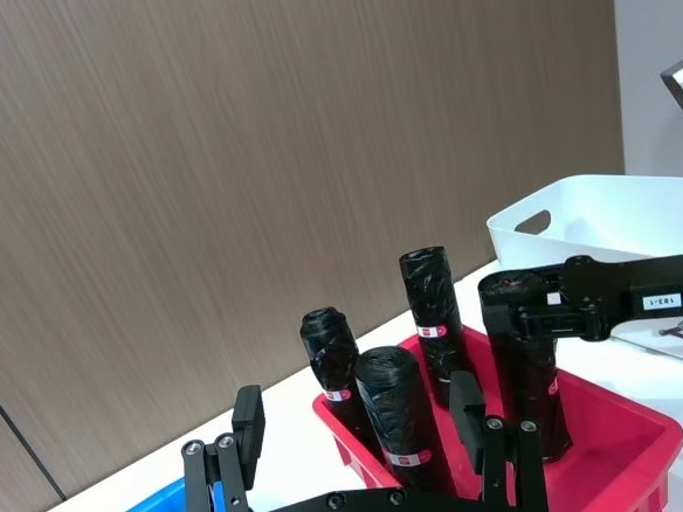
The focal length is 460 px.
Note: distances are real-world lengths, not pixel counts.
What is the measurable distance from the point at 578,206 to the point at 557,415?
40.4 centimetres

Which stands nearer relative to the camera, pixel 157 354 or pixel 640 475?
pixel 640 475

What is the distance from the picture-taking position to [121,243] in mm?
495

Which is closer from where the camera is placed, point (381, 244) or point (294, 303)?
point (294, 303)

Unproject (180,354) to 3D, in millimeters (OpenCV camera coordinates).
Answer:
(-192, 118, 551)

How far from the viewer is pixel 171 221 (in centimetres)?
51.4

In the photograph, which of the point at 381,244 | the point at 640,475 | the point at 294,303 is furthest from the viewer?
the point at 381,244

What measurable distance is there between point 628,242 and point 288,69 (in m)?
0.513

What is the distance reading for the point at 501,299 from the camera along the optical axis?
1.098ft

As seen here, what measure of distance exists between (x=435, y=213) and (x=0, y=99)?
21.03 inches

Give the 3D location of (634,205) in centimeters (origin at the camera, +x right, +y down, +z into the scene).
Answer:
(39.0, -6.8, 61.0)

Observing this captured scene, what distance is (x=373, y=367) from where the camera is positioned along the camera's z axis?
0.303 meters

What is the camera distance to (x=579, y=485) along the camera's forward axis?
362mm

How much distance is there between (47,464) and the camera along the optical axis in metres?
0.509

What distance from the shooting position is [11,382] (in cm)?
47.6

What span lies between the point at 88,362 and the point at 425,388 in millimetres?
387

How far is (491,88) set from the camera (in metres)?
0.681

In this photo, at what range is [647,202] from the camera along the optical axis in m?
0.594

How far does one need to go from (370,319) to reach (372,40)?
1.236 feet

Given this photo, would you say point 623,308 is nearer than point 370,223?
Yes

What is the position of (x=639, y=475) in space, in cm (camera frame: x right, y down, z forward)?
(18.3, 13.5, 28.7)

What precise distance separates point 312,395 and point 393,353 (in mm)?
293

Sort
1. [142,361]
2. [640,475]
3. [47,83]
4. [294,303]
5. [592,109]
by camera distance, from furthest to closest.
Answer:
1. [592,109]
2. [294,303]
3. [142,361]
4. [47,83]
5. [640,475]
